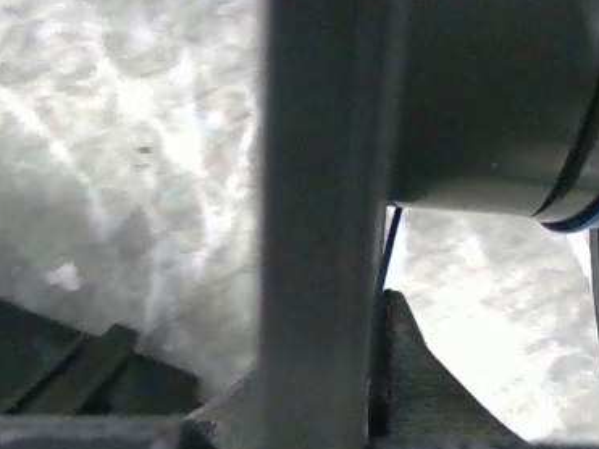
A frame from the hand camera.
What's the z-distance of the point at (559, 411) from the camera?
0.258 m.
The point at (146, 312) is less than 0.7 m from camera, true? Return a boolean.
True
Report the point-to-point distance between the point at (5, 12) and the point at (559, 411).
0.246 m.
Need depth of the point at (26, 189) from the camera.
0.267 m.
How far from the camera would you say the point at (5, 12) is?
0.252 m.
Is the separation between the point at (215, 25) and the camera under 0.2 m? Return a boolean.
False
